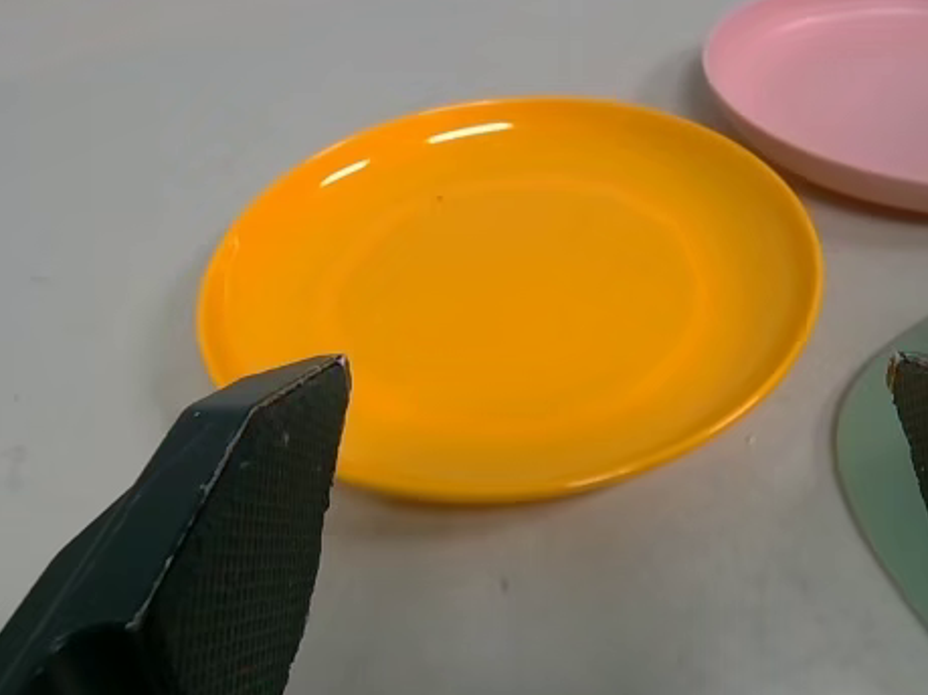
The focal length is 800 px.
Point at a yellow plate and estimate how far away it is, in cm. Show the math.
Location: (559, 287)
Edges: (201, 300), (817, 300)
Size in the image = 817 - 201 = 616 px
Physical size ≈ 19.1 cm
Depth = focal length * physical size / size in the image = 800 * 19.1 / 616 = 24.8 cm
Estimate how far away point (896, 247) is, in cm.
27.0
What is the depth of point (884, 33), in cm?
38.4
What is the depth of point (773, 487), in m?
0.20
